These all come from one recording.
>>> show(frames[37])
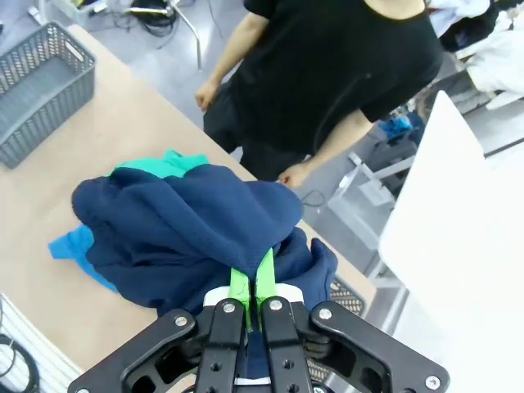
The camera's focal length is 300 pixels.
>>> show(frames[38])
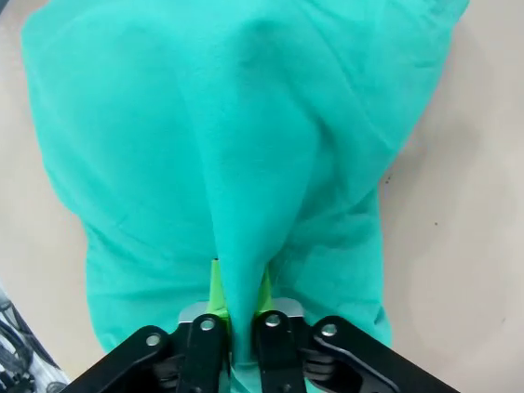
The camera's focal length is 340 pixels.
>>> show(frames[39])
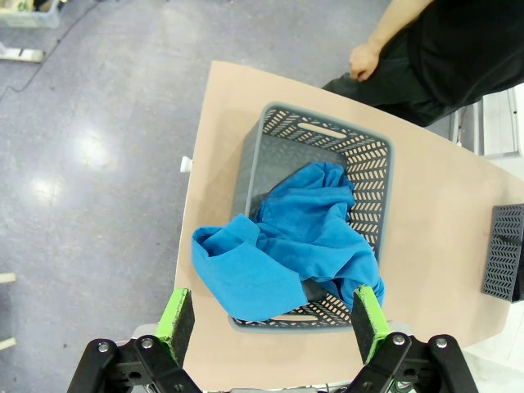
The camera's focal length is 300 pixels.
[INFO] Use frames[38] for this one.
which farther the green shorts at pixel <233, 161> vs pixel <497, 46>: Pixel <497, 46>
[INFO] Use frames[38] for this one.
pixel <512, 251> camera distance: 6 inches
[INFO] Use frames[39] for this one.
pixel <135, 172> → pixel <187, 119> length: 14 inches
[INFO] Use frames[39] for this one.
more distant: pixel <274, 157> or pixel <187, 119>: Pixel <187, 119>
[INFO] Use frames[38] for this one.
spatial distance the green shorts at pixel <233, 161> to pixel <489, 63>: 6 inches
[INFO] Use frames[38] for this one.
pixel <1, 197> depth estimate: 10 inches
